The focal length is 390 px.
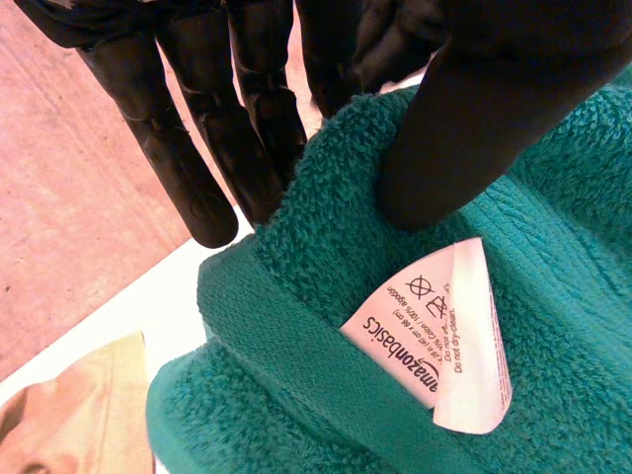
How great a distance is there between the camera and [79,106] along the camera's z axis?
55.5 centimetres

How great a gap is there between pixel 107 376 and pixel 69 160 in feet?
1.17

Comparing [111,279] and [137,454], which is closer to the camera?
[137,454]

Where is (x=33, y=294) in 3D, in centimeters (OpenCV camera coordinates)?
(-40.8, 7.8, 55.1)

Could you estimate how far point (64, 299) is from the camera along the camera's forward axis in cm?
57.5

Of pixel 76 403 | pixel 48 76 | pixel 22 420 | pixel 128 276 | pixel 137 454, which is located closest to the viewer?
pixel 137 454

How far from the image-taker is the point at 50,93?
0.53 m

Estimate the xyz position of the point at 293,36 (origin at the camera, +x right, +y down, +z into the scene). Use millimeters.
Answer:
(-45, -391, 738)

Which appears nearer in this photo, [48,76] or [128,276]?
[48,76]

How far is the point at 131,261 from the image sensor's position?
2.043 ft

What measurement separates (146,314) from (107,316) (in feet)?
0.37

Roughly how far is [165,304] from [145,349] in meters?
0.09

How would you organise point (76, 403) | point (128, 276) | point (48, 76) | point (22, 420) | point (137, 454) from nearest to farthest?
point (137, 454)
point (76, 403)
point (22, 420)
point (48, 76)
point (128, 276)

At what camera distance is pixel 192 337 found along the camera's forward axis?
0.38 m

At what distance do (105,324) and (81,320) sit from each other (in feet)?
0.32

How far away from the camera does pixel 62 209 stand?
1.836 feet

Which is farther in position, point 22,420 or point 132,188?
point 132,188

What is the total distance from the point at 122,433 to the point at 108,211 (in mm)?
405

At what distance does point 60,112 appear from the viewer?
0.54 metres

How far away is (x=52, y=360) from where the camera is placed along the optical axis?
0.51 metres

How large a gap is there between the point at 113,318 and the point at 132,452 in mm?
313

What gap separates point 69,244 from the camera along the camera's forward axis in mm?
570

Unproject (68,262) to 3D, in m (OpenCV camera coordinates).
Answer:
(-0.369, 0.033, 0.572)
